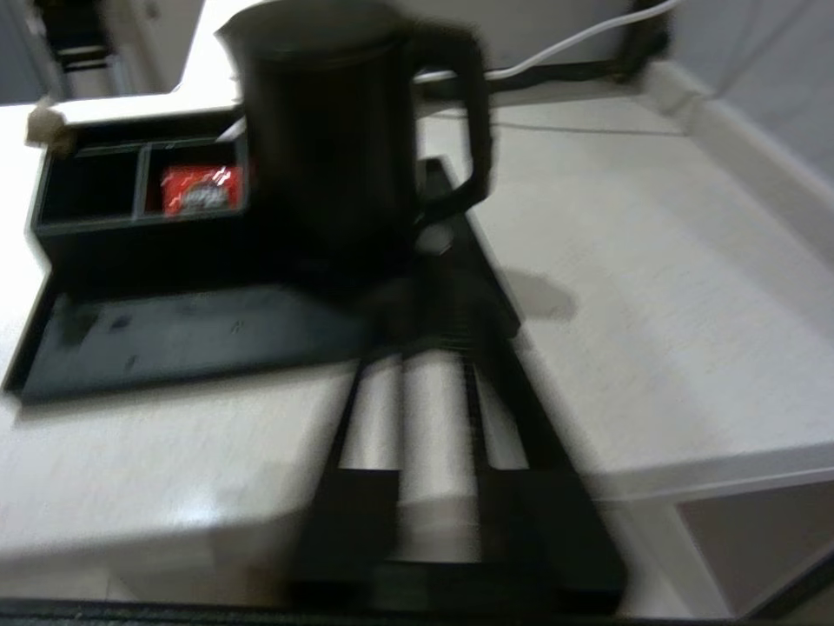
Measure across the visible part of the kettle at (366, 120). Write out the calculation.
Real size ≈ 16.0 cm
Edge pixels: (247, 145), (488, 95)
Size in pixels = √((488 − 247)² + (145 − 95)²) = 246 px
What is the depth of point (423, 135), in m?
0.599
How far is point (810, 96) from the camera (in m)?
0.485
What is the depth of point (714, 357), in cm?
38.8
